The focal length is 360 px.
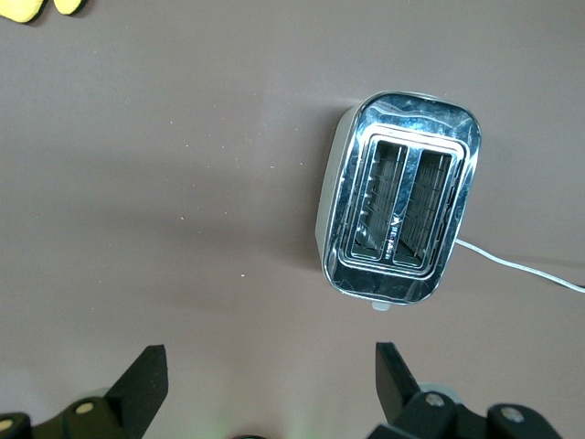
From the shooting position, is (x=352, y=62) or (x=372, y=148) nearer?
(x=372, y=148)

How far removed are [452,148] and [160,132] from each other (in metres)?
0.432

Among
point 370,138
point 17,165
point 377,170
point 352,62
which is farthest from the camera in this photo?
point 17,165

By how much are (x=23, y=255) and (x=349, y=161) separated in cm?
59.0

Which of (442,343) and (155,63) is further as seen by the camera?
(442,343)

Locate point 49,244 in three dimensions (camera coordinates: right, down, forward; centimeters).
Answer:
(-42.5, 4.1, 60.7)

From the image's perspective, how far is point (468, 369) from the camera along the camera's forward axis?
655 mm

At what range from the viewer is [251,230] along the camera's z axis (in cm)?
60.1

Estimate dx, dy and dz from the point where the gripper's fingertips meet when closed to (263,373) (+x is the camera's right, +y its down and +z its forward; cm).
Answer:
(-4.7, 22.6, 49.6)

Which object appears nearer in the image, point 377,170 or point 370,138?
point 370,138

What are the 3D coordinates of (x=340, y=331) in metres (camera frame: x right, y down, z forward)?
(0.083, 0.200, 0.641)

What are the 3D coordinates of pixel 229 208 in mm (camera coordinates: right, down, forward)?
(-108, -22, 592)

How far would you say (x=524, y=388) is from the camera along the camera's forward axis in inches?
26.08

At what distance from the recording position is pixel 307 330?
64.1cm

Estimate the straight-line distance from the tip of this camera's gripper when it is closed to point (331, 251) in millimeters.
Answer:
268

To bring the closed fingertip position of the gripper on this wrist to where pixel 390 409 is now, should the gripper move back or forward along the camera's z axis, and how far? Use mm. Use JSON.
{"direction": "back", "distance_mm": 38}

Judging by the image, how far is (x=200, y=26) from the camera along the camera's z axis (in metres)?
0.534

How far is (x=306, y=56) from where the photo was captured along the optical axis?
0.542 m

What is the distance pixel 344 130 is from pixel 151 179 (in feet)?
1.086

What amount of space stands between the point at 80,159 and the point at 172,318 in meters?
0.312

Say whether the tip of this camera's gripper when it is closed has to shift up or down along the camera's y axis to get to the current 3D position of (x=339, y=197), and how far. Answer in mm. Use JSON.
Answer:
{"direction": "up", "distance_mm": 87}

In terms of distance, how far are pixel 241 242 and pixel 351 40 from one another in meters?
0.366

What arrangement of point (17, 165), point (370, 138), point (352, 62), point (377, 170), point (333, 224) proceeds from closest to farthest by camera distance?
point (370, 138), point (333, 224), point (377, 170), point (352, 62), point (17, 165)

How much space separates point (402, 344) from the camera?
2.117 feet

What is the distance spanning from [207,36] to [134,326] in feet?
1.671

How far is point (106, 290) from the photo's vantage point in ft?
2.050

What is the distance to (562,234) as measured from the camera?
0.599 meters
